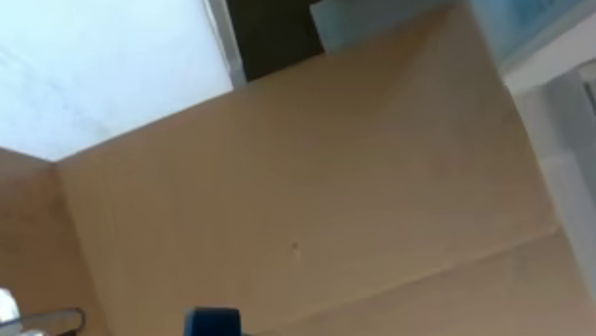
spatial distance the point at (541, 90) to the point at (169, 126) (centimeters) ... 289.6
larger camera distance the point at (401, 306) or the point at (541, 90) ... point at (541, 90)
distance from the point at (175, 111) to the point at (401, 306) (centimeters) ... 49.8
